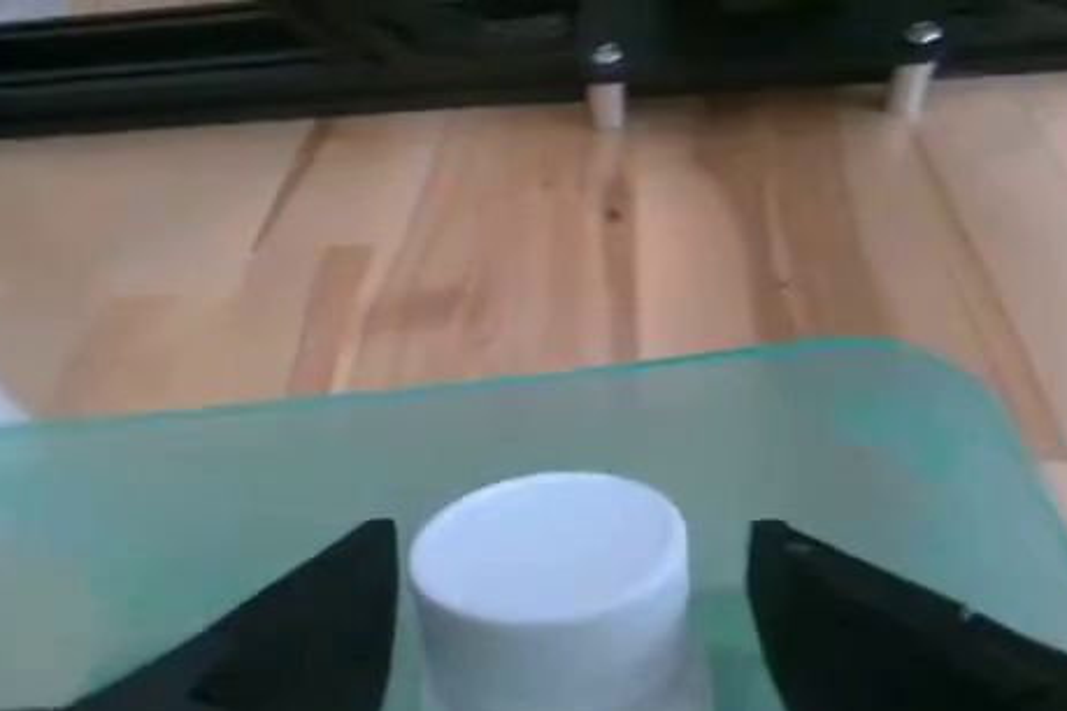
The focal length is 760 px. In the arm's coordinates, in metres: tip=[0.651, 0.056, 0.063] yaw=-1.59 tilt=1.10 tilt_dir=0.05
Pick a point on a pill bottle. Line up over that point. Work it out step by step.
Pill bottle: pixel (549, 609)
Spot straight below the gripper: (588, 548)
Error right in the picture ≈ -0.005 m
Error up in the picture ≈ -0.017 m
Picture right, in the arm's axes = (cos(yaw), sin(yaw)) = (cos(-1.59), sin(-1.59)) = (-0.019, -1.000)
Picture up, in the arm's axes = (-sin(yaw), cos(yaw)) = (1.000, -0.019)
Move = error right · picture right + error up · picture up = -0.005 · (-0.019, -1.000) + (-0.017) · (1.000, -0.019) = (-0.017, 0.005) m
New position = tip + move = (0.651, 0.056) + (-0.017, 0.005) = (0.634, 0.061) m
Length of the move = √((-0.017)² + 0.005²) = 0.018 m
Lined up before the move (within 0.02 m)? 0.018 < 0.02, so yes
